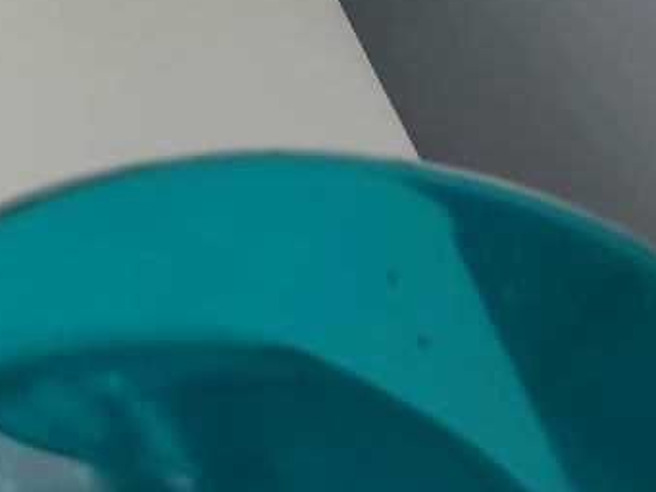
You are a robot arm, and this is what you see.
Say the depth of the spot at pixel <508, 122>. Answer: About 58.9 cm.
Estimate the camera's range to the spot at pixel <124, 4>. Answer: About 43.6 cm.
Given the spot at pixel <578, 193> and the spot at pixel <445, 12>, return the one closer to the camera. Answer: The spot at pixel <578, 193>.
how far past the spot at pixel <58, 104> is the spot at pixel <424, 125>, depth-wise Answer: About 25.9 cm.
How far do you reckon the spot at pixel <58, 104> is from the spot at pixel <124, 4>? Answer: About 7.8 cm.
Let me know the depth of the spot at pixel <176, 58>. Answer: About 43.0 cm.
